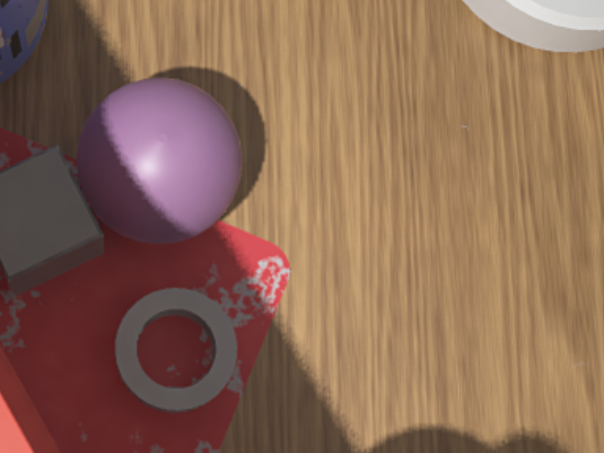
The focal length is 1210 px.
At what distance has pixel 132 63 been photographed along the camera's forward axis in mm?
524

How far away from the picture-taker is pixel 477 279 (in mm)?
528

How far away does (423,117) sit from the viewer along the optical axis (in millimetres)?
539

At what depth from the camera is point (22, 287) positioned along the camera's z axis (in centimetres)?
48.3

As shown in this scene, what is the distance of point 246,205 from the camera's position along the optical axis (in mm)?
519

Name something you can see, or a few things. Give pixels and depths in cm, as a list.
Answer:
- block (36, 219): 46.2 cm
- ball (159, 161): 44.9 cm
